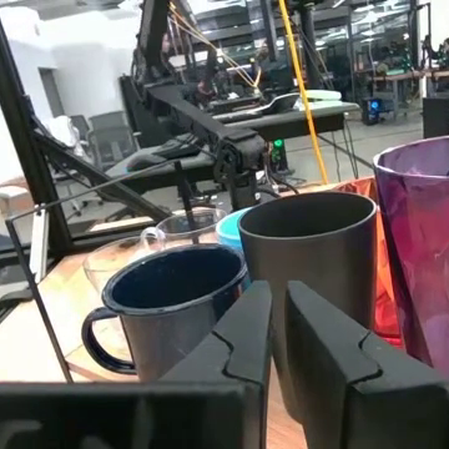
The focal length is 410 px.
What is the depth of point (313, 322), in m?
0.082
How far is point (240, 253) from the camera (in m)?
0.303
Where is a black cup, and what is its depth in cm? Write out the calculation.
Location: (173, 292)
Endpoints: (101, 365), (220, 246)
Size in the image = sqrt((220 - 101)^2 + (365 - 246)^2) = 168 px
Actual size ≈ 12.6 cm
Depth = focal length * actual size / size in the image = 410 * 12.6 / 168 = 30.8 cm
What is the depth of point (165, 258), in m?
0.327
